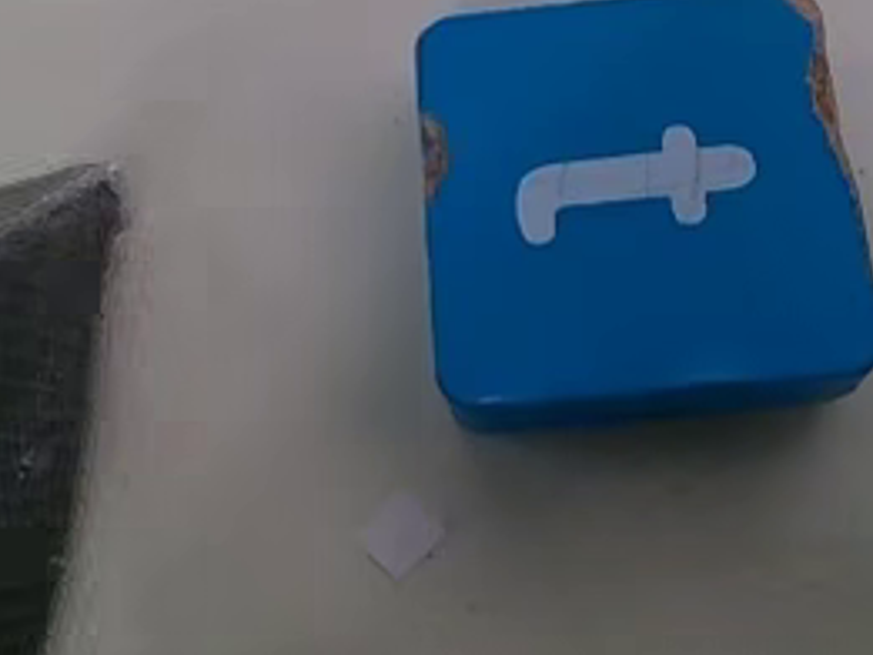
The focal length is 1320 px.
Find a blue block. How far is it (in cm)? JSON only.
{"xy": [647, 235], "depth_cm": 9.0}
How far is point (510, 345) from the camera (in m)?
0.087
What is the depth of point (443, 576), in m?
0.092
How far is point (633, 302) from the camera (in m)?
0.088
